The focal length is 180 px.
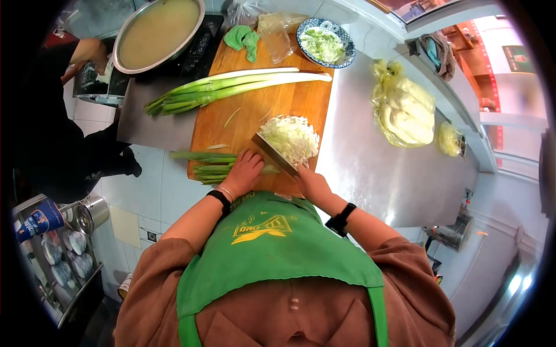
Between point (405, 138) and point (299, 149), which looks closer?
point (299, 149)

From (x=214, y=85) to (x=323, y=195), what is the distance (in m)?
0.462

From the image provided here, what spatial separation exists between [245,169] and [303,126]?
0.777 ft

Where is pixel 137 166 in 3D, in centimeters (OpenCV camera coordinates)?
(-118.1, -6.2, 109.7)

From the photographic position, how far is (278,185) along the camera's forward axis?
2.014 ft

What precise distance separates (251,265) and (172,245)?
0.190 m

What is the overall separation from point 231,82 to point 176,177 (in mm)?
1063

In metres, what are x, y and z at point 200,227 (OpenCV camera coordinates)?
(-0.167, 0.110, 0.329)

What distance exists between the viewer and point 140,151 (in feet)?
3.638

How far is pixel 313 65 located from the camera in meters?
0.548

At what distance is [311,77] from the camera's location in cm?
52.9

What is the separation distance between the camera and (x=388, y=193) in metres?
0.772

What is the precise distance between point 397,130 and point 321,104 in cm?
38.1

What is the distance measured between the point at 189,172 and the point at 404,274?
0.628 m

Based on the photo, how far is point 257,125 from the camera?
1.835 feet

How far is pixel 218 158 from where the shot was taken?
1.747 ft

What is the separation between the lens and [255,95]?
540 millimetres

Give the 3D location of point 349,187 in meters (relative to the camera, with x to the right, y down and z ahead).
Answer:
(0.286, 0.056, 0.720)

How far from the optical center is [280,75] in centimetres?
52.1

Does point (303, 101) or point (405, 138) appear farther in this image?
point (405, 138)
